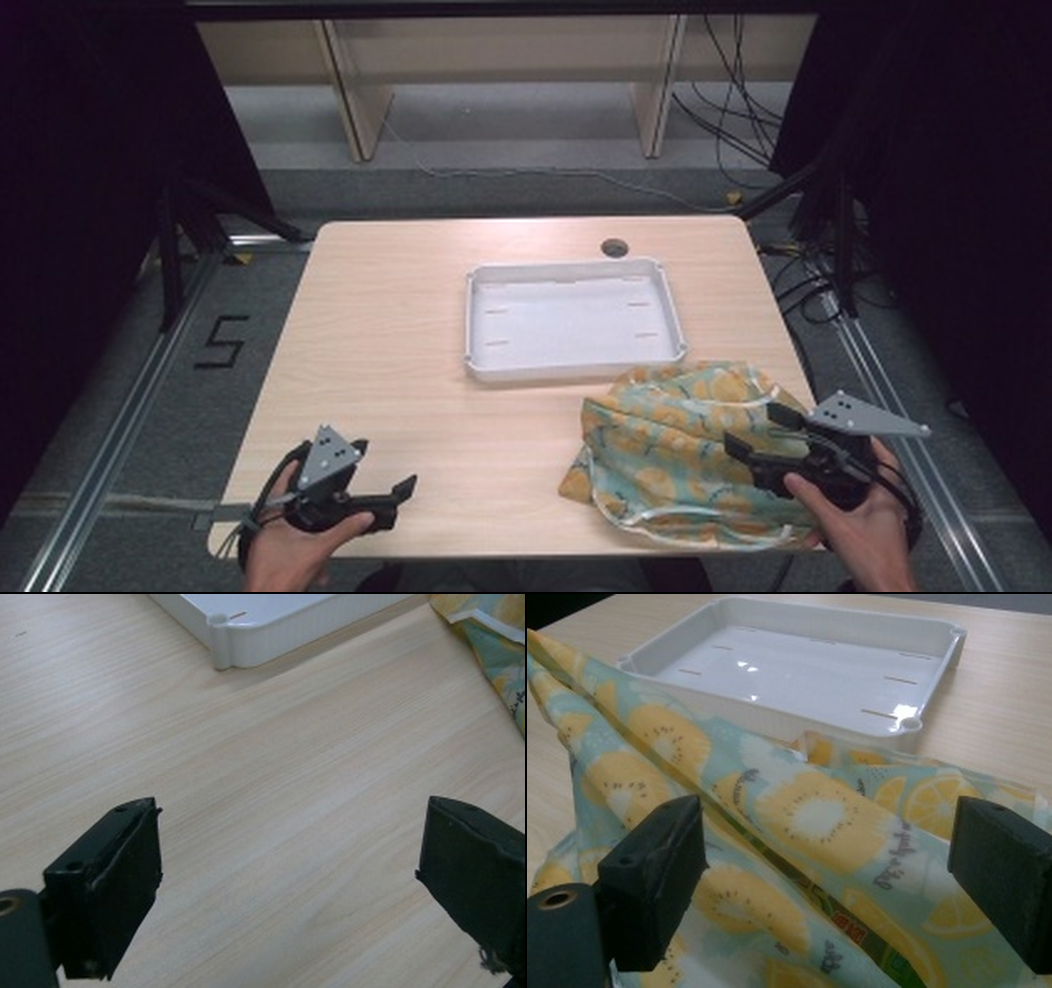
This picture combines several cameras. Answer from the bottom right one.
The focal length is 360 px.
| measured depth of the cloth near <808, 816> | 0.13 m |
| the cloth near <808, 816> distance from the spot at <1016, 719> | 0.28 m |
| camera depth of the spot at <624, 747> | 0.15 m |
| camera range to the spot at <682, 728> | 0.15 m |
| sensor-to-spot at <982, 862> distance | 0.08 m |
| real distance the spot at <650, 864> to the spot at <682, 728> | 0.10 m |
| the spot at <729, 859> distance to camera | 0.13 m |
